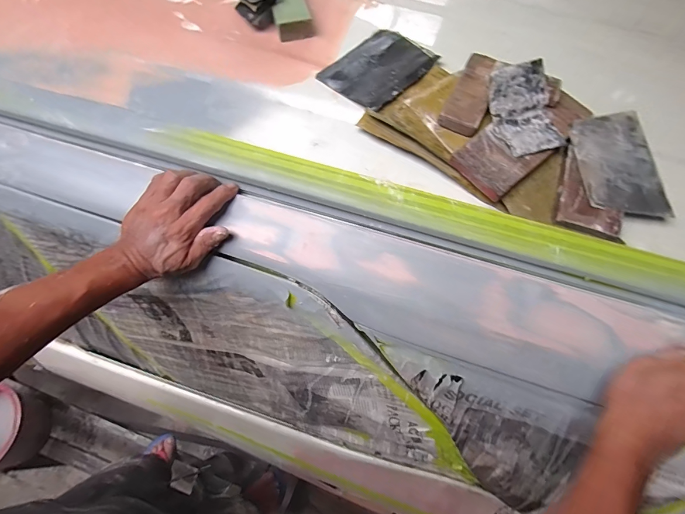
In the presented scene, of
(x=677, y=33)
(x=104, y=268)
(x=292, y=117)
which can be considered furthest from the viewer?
(x=677, y=33)

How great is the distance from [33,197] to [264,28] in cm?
39.5

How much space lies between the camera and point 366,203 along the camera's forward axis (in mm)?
411

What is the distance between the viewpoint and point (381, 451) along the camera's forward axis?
69.0 centimetres

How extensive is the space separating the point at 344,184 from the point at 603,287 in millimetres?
310

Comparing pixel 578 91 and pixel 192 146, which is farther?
pixel 578 91

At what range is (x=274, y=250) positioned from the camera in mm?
430

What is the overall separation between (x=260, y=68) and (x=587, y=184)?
18.36 inches

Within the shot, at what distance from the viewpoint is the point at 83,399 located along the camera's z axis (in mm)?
1814

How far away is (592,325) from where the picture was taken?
0.399 m

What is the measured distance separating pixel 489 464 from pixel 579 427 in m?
0.141

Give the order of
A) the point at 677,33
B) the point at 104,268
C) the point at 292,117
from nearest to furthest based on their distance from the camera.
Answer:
the point at 104,268
the point at 292,117
the point at 677,33

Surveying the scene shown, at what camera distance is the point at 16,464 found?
1.139 metres

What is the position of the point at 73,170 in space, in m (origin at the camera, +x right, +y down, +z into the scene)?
(-0.352, -0.114, 0.459)

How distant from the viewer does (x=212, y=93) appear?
0.480 m

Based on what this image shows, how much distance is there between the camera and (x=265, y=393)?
668 mm

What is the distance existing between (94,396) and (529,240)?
2.192m

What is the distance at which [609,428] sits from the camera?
1.157 ft

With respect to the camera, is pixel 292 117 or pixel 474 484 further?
pixel 474 484

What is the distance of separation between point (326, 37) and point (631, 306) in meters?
0.532

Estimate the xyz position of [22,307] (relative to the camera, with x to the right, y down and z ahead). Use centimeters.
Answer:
(-31.1, 4.8, 34.4)

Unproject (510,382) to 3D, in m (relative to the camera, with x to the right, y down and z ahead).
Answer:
(0.204, 0.152, 0.439)
